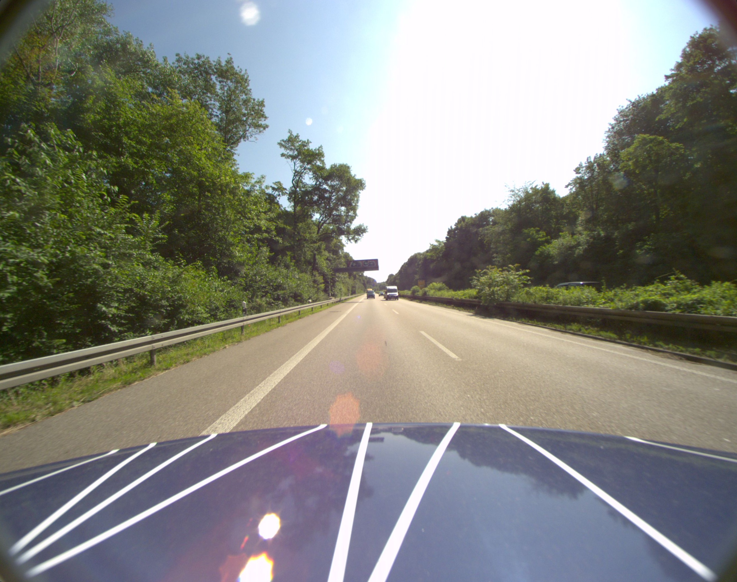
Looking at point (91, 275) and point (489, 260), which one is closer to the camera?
point (91, 275)

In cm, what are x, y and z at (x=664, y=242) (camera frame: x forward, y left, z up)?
(2050, -2334, 409)

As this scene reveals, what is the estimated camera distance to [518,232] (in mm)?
46132

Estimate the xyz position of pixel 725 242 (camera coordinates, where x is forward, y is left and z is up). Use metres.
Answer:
(18.69, -25.69, 3.71)

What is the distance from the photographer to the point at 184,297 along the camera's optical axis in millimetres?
8691

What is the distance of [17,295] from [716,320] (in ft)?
44.7

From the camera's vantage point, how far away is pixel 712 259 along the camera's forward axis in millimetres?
19216

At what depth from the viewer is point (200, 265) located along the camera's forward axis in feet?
42.2

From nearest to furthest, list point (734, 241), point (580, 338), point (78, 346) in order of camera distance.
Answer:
1. point (78, 346)
2. point (580, 338)
3. point (734, 241)

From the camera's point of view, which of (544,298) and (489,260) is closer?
(544,298)

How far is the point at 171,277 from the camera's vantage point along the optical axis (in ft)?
28.6

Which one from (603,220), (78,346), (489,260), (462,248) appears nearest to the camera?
(78,346)

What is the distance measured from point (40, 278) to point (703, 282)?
32.6 metres

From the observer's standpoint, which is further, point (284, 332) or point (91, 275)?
point (284, 332)

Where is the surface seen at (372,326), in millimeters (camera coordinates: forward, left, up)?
(12471, -131, -1583)

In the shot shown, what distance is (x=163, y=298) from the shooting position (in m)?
7.09

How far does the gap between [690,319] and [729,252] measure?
20.5 meters

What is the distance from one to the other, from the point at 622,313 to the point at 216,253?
1852cm

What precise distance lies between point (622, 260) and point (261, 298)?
3327 centimetres

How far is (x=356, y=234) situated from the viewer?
38.8 meters

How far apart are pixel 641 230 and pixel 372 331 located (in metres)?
29.6

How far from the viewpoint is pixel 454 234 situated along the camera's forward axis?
7481 cm

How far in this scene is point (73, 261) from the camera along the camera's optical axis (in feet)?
17.1
